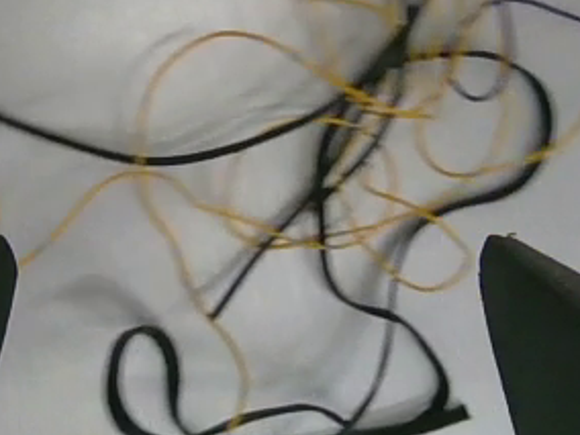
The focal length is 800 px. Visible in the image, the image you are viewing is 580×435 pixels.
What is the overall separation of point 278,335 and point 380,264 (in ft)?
0.159

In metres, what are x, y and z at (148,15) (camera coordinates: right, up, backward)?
(-0.050, 0.068, -0.266)

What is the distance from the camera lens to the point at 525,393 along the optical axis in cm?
13.1

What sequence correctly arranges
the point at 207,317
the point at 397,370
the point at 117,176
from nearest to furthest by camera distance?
the point at 117,176 → the point at 207,317 → the point at 397,370

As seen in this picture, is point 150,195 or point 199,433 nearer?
point 150,195

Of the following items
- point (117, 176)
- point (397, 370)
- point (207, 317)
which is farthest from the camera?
point (397, 370)

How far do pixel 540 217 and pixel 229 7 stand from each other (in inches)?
6.13

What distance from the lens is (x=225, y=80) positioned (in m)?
0.280

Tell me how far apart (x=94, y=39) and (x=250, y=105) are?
5.9cm

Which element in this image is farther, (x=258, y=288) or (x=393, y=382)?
(x=393, y=382)

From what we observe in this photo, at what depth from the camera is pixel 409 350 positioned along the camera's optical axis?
32.9cm

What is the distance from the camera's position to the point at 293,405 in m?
0.311

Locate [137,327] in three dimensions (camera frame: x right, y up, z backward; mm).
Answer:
(-57, -40, -288)

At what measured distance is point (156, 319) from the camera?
0.290m

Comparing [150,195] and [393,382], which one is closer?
[150,195]

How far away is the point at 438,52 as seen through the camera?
304 mm

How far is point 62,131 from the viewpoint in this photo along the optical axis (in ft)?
0.869

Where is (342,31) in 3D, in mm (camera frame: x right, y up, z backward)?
(17, 67, -290)

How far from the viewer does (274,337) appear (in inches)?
12.11

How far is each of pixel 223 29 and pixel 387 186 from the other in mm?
87

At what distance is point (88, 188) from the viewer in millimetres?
272

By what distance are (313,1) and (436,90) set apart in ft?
0.197

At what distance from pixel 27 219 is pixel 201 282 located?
0.217 ft
